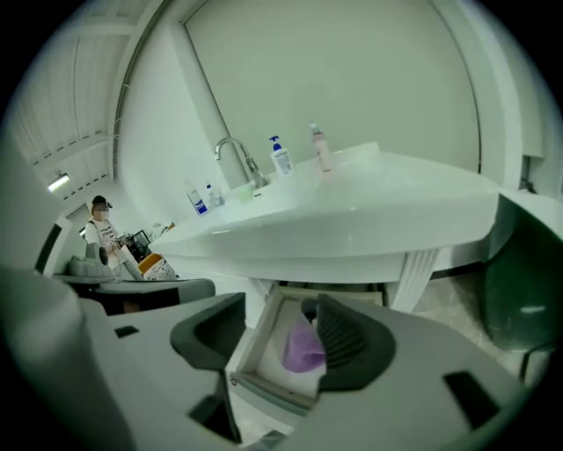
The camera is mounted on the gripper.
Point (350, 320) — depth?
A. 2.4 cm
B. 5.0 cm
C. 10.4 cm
B
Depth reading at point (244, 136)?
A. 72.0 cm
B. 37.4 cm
A
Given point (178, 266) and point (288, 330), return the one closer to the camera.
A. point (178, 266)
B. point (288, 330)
B
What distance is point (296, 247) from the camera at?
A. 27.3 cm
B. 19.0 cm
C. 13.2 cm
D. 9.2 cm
C
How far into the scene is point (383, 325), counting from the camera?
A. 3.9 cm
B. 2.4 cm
A
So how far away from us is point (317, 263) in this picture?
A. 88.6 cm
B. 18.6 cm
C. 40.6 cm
B
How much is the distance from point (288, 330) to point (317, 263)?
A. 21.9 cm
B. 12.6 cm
A
